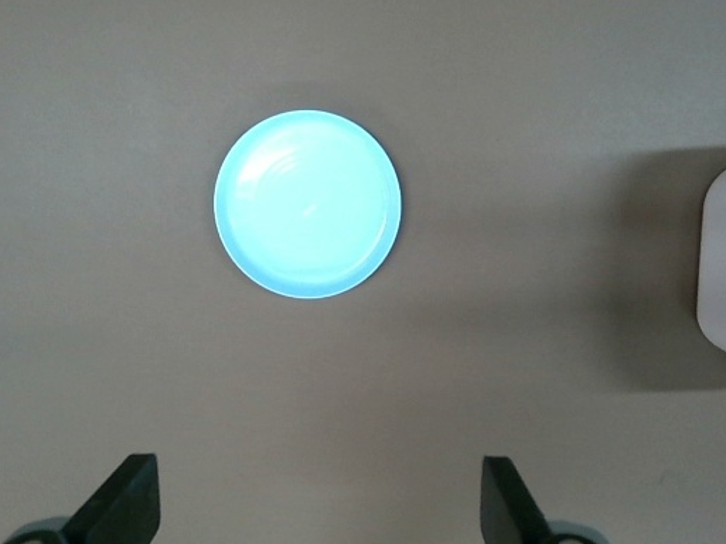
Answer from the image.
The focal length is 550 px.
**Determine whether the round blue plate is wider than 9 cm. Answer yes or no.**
yes

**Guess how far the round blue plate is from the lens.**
55.2 cm

